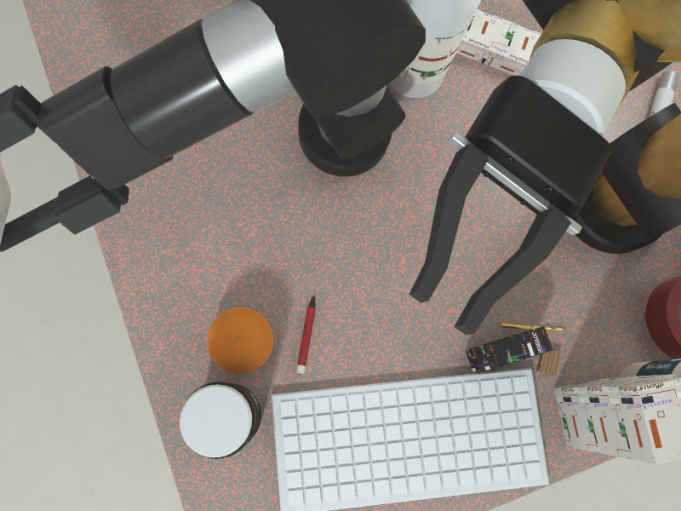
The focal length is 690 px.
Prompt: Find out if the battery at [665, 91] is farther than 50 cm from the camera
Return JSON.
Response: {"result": true}

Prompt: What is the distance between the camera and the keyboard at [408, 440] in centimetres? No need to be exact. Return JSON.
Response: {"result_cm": 77}

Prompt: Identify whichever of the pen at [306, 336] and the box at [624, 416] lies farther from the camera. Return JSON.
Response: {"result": "pen"}

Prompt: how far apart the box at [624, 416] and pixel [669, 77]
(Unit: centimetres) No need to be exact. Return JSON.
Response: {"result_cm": 47}

